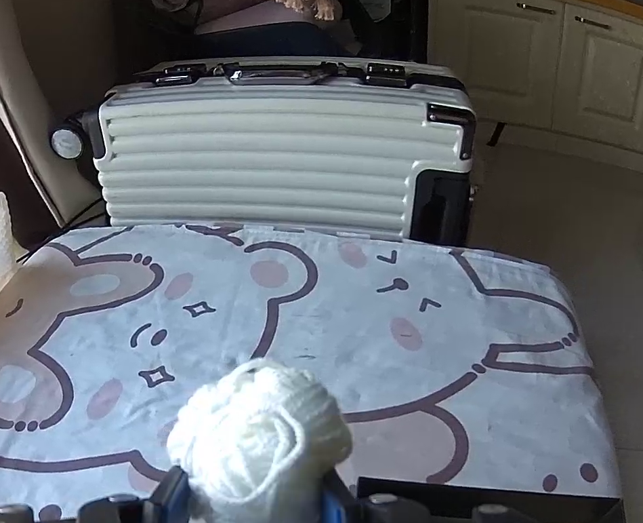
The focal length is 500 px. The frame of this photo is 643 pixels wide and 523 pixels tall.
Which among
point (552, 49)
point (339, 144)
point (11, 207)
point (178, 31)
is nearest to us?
point (339, 144)

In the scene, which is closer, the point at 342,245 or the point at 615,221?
the point at 342,245

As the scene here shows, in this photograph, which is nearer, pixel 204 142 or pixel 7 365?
pixel 7 365

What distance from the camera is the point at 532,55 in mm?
1220

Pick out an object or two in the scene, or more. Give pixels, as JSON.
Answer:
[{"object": "black box", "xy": [491, 497]}]

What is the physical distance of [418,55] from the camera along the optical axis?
1290mm

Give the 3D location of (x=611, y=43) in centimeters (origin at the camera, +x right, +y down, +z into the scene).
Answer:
(80.9, -63.6, 113.8)

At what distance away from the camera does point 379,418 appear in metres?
0.421

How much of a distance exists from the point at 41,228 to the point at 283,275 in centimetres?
39.6

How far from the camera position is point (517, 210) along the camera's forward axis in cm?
108.6

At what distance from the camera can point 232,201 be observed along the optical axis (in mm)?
647

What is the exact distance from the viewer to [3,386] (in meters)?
0.447

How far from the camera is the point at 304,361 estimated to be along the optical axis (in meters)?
0.476

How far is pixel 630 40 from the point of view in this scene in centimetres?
111.5

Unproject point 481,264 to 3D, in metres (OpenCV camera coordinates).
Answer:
(0.195, -0.002, 0.596)

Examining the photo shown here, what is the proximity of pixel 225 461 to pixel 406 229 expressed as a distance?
0.552 metres

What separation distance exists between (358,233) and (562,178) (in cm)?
89.0

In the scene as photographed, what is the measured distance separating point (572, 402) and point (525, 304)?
0.465 ft
